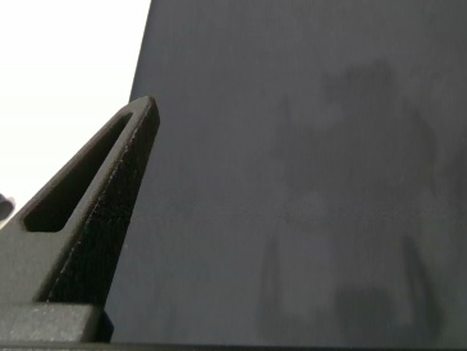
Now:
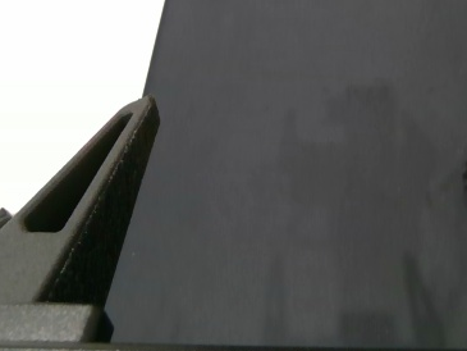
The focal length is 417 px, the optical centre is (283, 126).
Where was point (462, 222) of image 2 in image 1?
[466, 213]
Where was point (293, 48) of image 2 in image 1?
[291, 30]
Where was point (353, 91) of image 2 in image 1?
[354, 76]
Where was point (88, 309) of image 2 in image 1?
on the gripper
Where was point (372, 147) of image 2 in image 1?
[374, 135]
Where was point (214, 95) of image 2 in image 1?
[208, 80]
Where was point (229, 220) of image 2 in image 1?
[225, 211]
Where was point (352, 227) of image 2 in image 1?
[352, 218]
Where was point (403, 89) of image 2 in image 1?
[406, 73]
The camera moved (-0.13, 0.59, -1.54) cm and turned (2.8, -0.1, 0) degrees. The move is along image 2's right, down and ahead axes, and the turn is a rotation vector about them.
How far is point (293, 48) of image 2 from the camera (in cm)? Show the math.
Match in image 1: (291, 30)
Lens distortion: small
With the camera's turn undone = (291, 30) rotated by (-2.8, 0.1, 0) degrees = (292, 51)
Parallax in y = 51 − 48 = 3 px, too small to triangulate
Depth ≈ 41.9 cm
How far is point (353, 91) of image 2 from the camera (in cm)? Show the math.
Match in image 1: (354, 76)
Lens distortion: small
With the camera's turn undone = (354, 76) rotated by (-2.8, 0.1, 0) degrees = (354, 97)
Parallax in y = 97 − 91 = 6 px, too small to triangulate
Depth ≈ 38.9 cm
